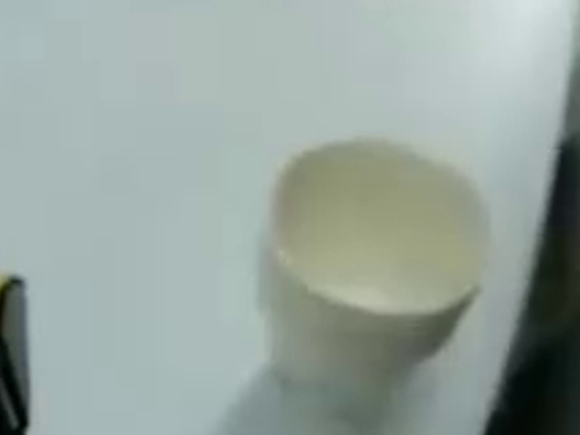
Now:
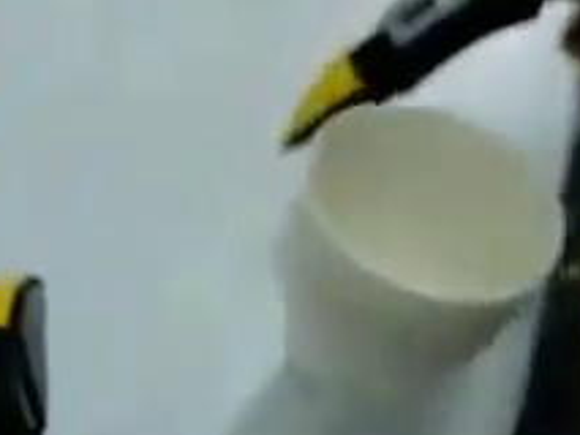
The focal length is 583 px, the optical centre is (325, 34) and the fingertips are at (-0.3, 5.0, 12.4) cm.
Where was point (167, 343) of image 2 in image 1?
[158, 347]
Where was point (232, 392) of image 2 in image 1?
[219, 391]
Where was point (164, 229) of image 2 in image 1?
[159, 241]
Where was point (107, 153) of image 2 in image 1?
[108, 170]
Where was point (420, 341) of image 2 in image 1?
[377, 348]
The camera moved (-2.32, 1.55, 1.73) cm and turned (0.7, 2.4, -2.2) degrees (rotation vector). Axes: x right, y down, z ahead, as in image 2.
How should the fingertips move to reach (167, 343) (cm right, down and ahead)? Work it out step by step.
Same point in image 1: (158, 347)
Lens distortion: too large to triangulate
Depth ≈ 20.5 cm
Right of the camera ≈ -6.4 cm
Down from the camera ≈ 12.5 cm
From the fingertips = (right, down, depth) − fingertips = (-6.4, 12.5, 20.5) − (-0.3, 5.0, 12.4) = (-6.1, 7.5, 8.1) cm
Between the fingers? no
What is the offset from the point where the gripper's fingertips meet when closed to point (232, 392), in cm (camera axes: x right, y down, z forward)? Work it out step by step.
Same point in image 1: (219, 391)
Lens distortion: too large to triangulate
Depth ≈ 19.2 cm
Right of the camera ≈ -3.6 cm
Down from the camera ≈ 13.9 cm
From the fingertips = (right, down, depth) − fingertips = (-3.6, 13.9, 19.2) − (-0.3, 5.0, 12.4) = (-3.3, 8.9, 6.8) cm
Between the fingers? no
